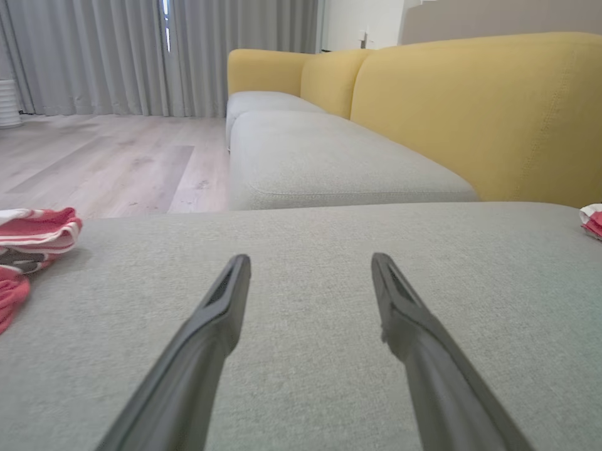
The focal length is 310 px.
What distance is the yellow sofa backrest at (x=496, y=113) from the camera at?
From where the picture was taken, the yellow sofa backrest at (x=496, y=113) is about 71.3 centimeters away.
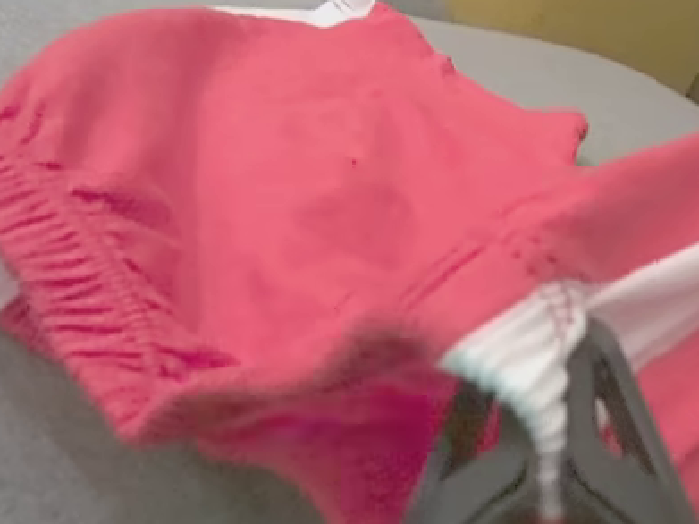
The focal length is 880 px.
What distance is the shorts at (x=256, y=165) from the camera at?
From where the picture was taken, the shorts at (x=256, y=165) is about 21.0 centimeters away.
